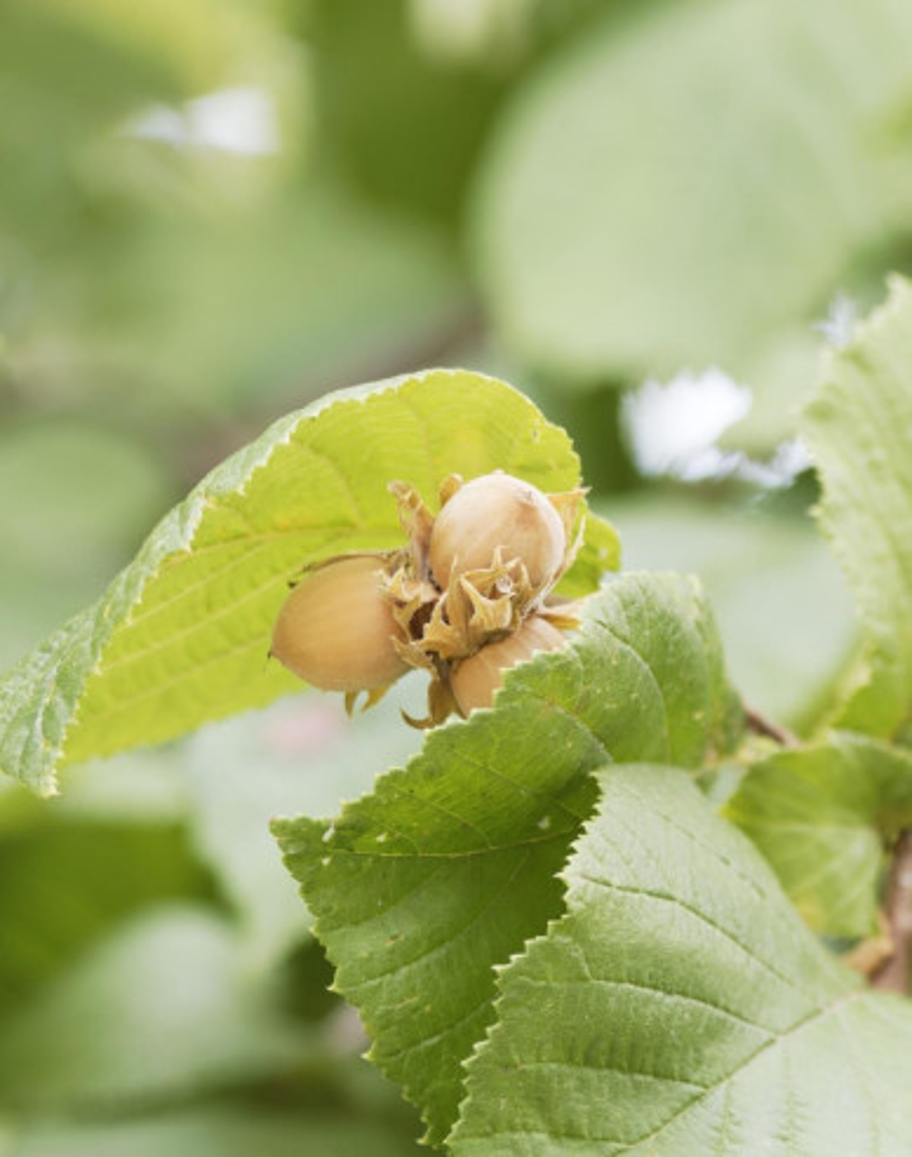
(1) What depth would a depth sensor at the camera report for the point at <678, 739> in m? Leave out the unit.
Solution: 0.311
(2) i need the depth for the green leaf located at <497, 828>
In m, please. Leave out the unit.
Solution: 0.291
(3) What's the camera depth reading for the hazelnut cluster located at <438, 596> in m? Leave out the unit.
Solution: 0.294
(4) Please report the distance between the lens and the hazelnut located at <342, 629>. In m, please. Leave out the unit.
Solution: 0.293
